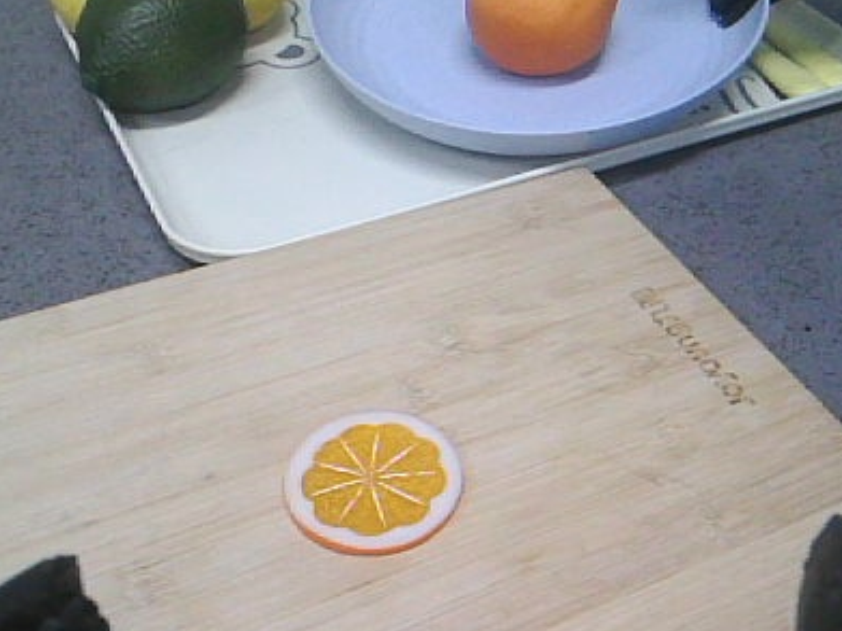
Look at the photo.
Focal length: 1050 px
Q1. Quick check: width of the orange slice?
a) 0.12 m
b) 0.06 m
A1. b

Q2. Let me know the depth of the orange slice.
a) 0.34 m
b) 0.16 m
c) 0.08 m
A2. a

